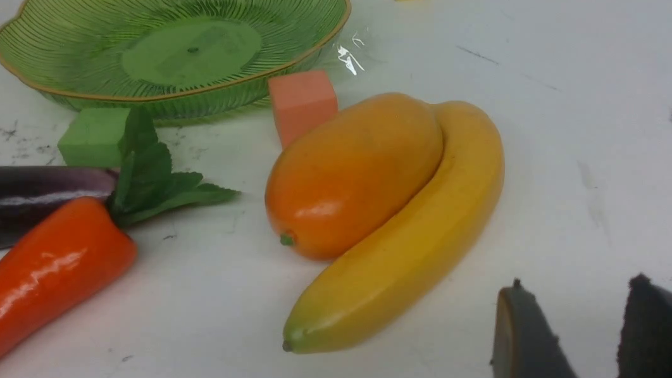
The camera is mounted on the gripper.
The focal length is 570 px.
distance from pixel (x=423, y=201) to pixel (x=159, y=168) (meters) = 0.135
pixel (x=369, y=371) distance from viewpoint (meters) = 0.235
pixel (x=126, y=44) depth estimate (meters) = 0.449
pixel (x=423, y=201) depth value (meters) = 0.260
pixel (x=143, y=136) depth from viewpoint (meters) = 0.333
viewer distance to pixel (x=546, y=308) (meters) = 0.251
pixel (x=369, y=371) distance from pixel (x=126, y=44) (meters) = 0.333
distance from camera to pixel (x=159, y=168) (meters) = 0.296
